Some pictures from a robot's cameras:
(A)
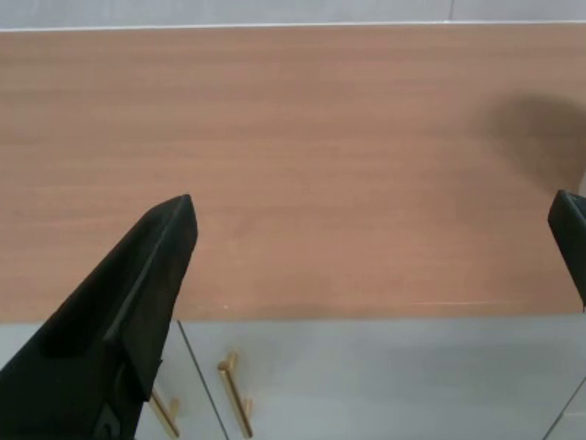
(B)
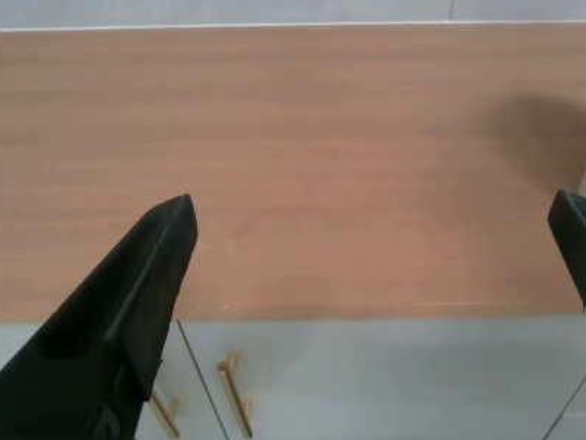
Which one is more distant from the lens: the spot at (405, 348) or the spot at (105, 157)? spot at (105, 157)
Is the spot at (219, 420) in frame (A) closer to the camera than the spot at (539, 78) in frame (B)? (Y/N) Y
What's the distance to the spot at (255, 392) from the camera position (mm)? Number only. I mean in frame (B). 521
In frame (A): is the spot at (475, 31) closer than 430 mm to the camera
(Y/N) N
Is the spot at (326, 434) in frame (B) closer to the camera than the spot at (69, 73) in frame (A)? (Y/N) Y
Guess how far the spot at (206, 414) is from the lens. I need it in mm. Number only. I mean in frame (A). 569
